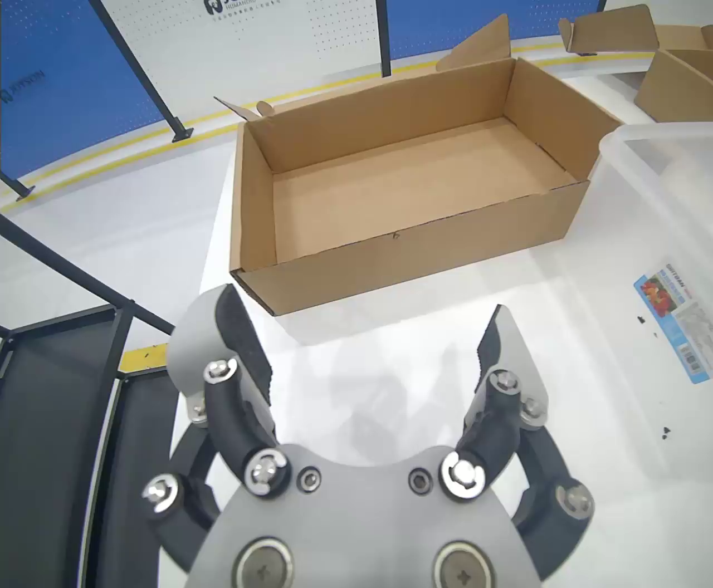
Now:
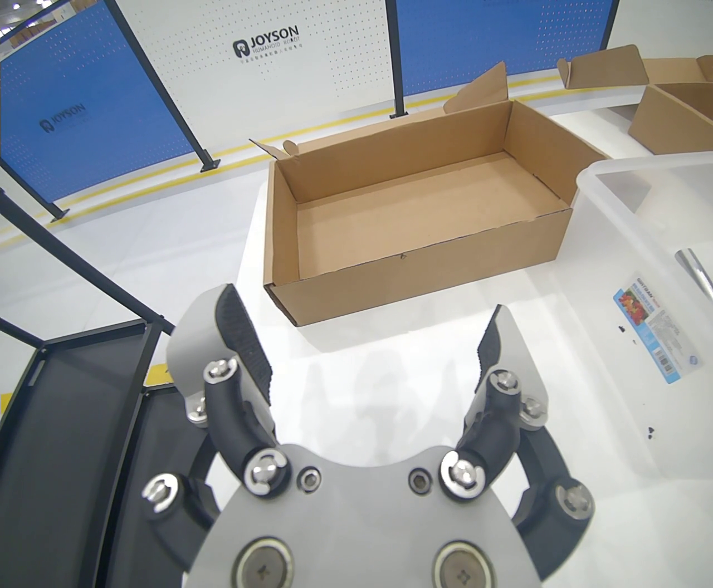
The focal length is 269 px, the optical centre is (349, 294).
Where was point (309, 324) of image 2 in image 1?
[288, 313]
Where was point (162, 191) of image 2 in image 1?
[133, 164]
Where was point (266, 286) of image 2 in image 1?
[233, 272]
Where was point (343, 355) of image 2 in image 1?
[329, 348]
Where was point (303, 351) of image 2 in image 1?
[283, 343]
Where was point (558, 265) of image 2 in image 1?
[567, 245]
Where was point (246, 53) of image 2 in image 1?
[218, 10]
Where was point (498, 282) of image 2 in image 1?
[499, 263]
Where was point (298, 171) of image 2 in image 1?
[273, 135]
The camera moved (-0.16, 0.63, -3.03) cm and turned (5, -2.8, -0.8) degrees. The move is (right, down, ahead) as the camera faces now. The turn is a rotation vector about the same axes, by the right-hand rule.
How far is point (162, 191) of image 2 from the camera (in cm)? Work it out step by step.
Same point in image 1: (133, 164)
Lens distortion: too large to triangulate
Depth ≈ 164.6 cm
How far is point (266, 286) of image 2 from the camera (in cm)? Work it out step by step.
Same point in image 1: (233, 272)
Lens distortion: small
Without the rotation = (233, 272) rotated by (-5, 2.8, 0.8) degrees = (249, 294)
Disparity in x = 249 - 266 = -17 px
Pixels from centre = 249 - 349 = -100 px
Depth = (focal length * move right - pixels from centre * move ahead) / disparity = (269 * (-0.16) - (-100) * (-3.03)) / (-17) = (-43.04 - 303) / (-17) = -346.04 / (-17) = 20.4 cm
